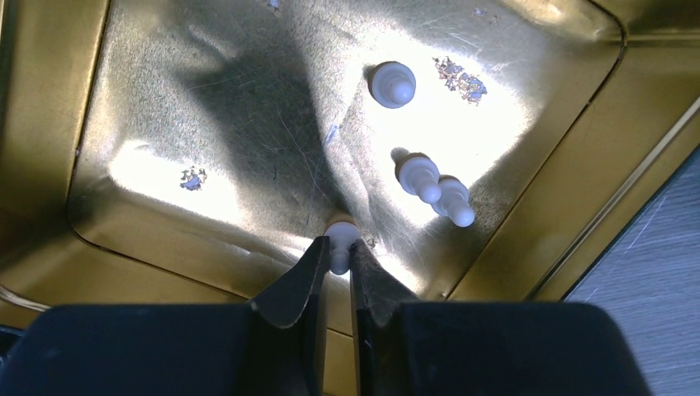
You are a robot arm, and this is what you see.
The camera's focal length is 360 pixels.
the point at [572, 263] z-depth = 11.3cm.
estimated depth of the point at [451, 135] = 14.0cm.
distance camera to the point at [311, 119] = 13.5cm.
